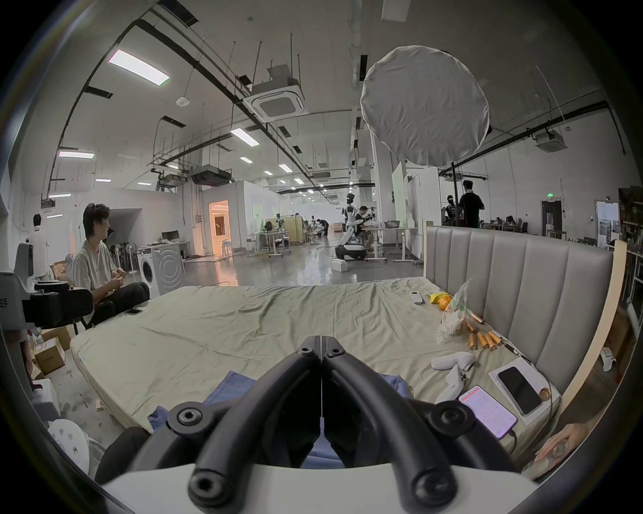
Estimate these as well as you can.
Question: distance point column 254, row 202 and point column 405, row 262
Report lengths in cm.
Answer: 626.2cm

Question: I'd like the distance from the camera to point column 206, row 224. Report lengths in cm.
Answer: 717.7cm

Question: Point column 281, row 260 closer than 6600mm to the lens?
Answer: yes

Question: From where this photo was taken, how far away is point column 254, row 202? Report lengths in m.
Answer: 7.351m

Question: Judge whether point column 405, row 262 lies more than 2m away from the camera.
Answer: yes

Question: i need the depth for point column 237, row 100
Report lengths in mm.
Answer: 2742mm

